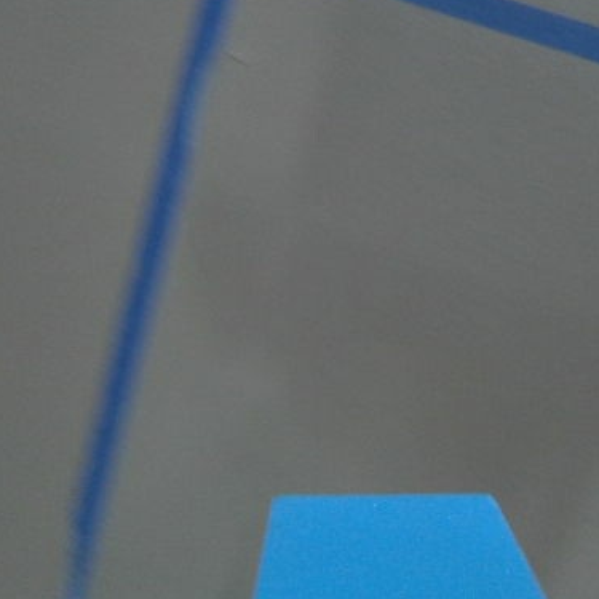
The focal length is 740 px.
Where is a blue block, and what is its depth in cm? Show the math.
Position in the image: (392, 567)
Edge pixels: (261, 567), (529, 567)
Size in pixels = 529 − 261 = 268 px
True size ≈ 4.0 cm
Depth = focal length × true size ÷ size in pixels = 740 × 4.0 ÷ 268 = 11.0 cm
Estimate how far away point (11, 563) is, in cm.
26.3
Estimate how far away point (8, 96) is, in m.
0.254
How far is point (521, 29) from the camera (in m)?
0.233
